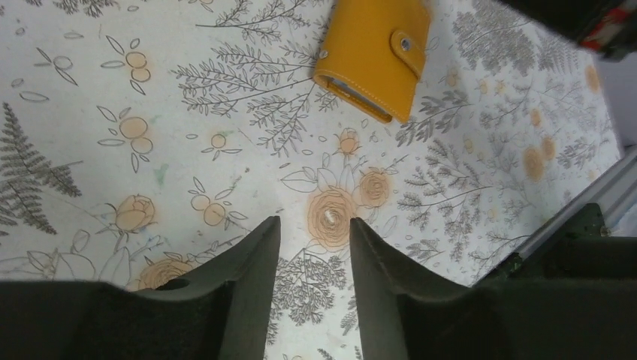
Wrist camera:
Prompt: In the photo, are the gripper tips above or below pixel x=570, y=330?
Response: Above.

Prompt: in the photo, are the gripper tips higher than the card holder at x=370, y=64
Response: No.

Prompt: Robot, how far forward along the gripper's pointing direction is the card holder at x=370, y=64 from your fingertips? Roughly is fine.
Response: 124 mm.

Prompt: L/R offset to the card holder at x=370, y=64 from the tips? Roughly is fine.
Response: Right by 37 mm.

